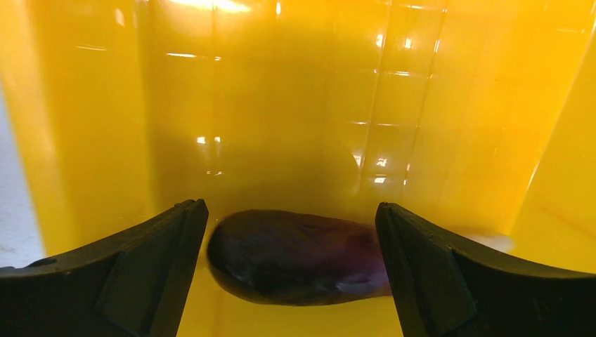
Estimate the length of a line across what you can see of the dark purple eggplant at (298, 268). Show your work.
Real size ~ 4.3 cm
Opposite edges: (297, 304), (301, 214)
Size in pixels = sqrt((301 - 297)**2 + (304 - 214)**2) = 90 px
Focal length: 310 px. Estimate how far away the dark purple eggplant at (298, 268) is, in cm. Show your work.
Depth = focal length * real size / size in pixels = 310 * 4.3 / 90 = 14.8 cm
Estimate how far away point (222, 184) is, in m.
0.159
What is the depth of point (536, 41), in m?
0.152
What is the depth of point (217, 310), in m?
0.162
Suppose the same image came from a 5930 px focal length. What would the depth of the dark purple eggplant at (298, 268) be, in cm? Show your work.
Depth = focal length * real size / size in pixels = 5930 * 4.3 / 90 = 283.3 cm
